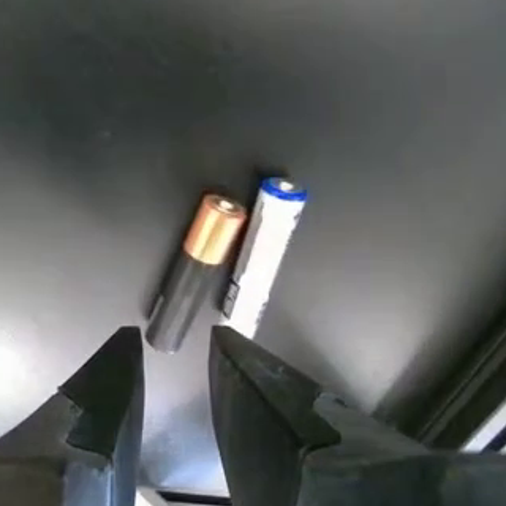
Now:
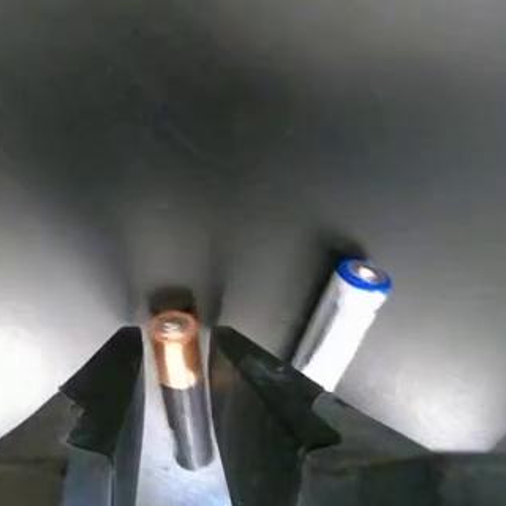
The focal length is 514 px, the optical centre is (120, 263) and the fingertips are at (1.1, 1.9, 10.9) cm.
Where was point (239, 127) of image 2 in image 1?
[184, 70]
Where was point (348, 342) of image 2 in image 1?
[275, 247]
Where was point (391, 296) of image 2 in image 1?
[308, 203]
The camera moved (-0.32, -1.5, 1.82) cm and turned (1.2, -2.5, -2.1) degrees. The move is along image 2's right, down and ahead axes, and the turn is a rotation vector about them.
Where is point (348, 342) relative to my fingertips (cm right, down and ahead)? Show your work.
In image 1: (275, 247)
Lens distortion: small
Corrected for the turn = (275, 247) rotated by (-1.2, 2.5, 2.1) degrees = (300, 264)
Parallax in y = 264 - 342 = -78 px
Pixels from centre = 264 - 263 = 1 px
Depth = (focal length · move down - pixels from centre · move ahead) / parallax = (514 · (-1.5) - 1 · 1.82) / (-78) = (-771 - 1.82) / (-78) = -772.82 / (-78) = 9.9 cm
Right of the camera = (x - centre x) · depth / focal length = (348 - 120) · 9.9 / 514 = 4.4 cm
Down from the camera = (y - centre y) · depth / focal length = (342 - 263) · 9.9 / 514 = 1.5 cm
Offset = (right, down, depth) - fingertips = (4.4, 1.5, 9.9) - (1.1, 1.9, 10.9) = (3.3, -0.4, -1.0) cm
Would the fingertips close on that exact spot? maybe
